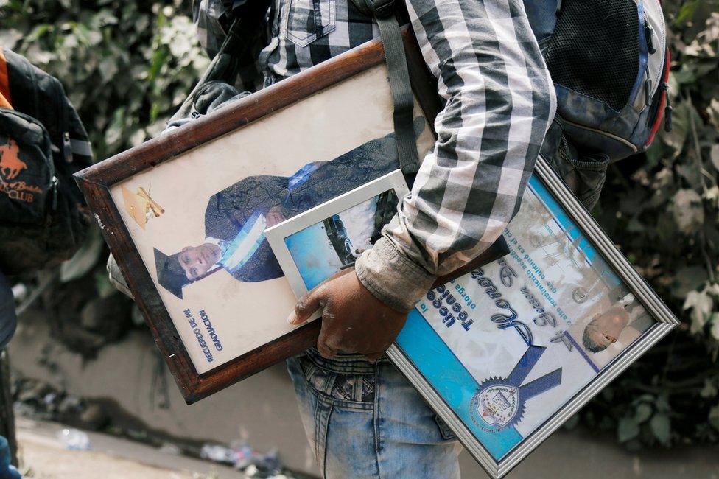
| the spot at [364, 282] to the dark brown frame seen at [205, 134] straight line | 24 cm. |
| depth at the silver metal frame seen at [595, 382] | 133 cm. |
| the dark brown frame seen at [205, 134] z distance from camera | 129 cm. |
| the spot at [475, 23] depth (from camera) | 121 cm. |
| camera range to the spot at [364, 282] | 125 cm. |
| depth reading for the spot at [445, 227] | 121 cm. |
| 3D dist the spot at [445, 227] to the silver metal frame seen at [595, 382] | 27 cm. |
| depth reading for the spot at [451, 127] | 122 cm. |
